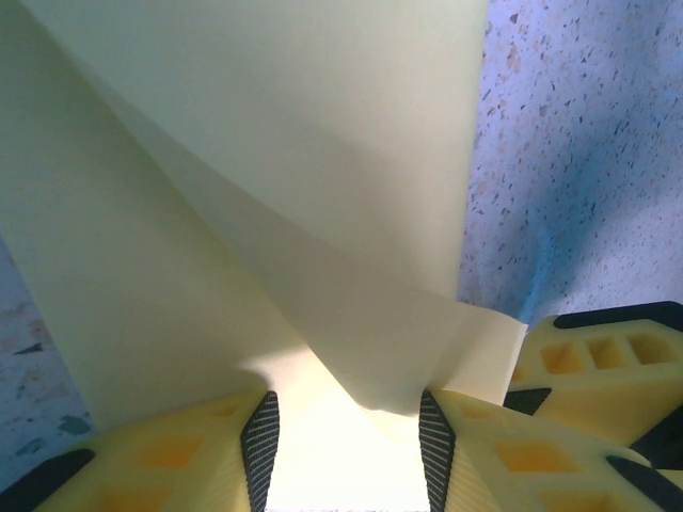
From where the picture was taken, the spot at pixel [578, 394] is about 4.5 in away.
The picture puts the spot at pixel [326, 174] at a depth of 3.2 in.
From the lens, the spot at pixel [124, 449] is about 2.5 in away.
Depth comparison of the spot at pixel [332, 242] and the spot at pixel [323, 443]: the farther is the spot at pixel [323, 443].
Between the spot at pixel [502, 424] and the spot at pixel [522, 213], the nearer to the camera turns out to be the spot at pixel [502, 424].
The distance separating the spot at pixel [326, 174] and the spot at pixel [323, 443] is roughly 2.9 in.
